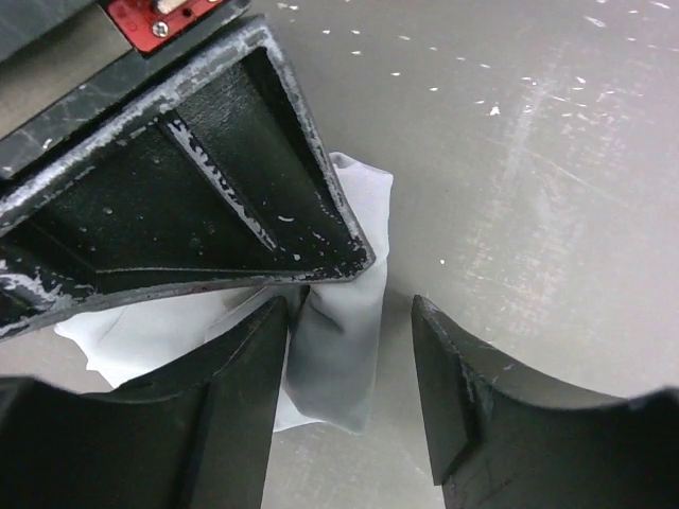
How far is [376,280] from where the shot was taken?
0.477 feet

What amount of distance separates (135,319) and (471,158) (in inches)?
5.69

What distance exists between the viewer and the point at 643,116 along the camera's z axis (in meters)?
0.14

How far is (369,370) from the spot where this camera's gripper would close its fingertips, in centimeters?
2.5

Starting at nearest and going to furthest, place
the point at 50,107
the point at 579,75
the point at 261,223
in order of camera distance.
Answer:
the point at 50,107, the point at 261,223, the point at 579,75

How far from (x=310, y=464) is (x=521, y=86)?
0.16 meters

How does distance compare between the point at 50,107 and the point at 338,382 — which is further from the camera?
the point at 338,382

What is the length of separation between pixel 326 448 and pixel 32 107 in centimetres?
15.0

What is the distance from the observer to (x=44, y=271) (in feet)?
0.25

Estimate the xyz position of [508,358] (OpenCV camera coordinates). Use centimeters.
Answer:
(3.6, 2.3, 9.0)

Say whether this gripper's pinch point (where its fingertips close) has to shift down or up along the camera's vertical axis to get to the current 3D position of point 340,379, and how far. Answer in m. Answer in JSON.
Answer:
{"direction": "down", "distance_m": 0.026}

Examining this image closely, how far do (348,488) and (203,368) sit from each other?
114 millimetres

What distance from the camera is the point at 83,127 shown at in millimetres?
65

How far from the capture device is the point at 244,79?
0.260ft

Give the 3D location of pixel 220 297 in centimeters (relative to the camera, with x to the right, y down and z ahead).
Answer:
(-4.9, 1.6, 16.2)

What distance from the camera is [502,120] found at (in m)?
0.14

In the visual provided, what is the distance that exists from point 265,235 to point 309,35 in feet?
0.27

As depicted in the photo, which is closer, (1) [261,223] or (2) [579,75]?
(1) [261,223]

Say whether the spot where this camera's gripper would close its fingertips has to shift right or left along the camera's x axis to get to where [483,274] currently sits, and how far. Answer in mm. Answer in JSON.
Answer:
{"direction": "right", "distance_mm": 49}

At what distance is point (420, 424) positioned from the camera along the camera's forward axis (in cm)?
16.1

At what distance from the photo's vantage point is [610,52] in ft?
0.44

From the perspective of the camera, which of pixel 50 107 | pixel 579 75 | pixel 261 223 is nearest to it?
pixel 50 107

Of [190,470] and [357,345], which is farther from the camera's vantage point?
[357,345]

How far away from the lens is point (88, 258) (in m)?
0.09

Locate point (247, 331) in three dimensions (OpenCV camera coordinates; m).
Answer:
(-0.025, 0.020, 0.108)

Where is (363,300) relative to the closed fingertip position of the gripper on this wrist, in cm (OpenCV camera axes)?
(0.5, -0.3, -0.4)
